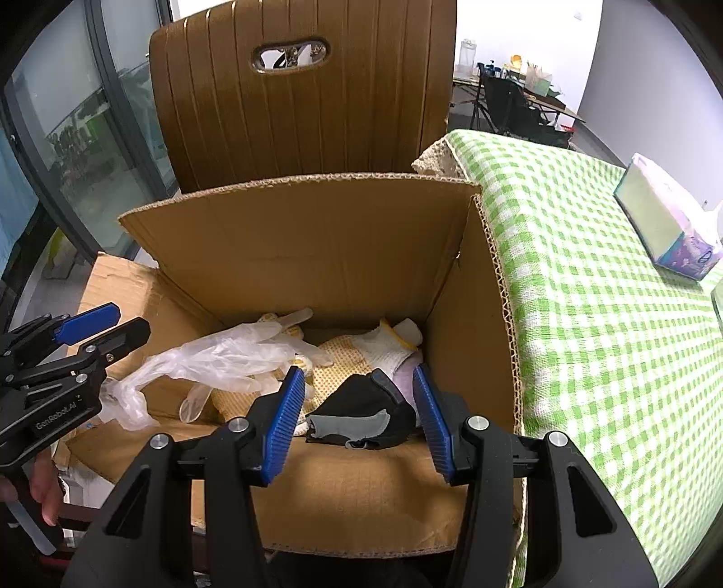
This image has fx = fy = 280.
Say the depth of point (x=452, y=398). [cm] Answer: 8.8 centimeters
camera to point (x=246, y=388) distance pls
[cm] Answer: 26.4 centimeters
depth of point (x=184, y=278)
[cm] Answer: 26.8 centimeters
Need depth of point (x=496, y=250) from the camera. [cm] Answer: 14.1 centimeters
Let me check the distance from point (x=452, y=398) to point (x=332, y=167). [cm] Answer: 34.0 centimeters
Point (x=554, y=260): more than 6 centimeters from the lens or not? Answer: yes
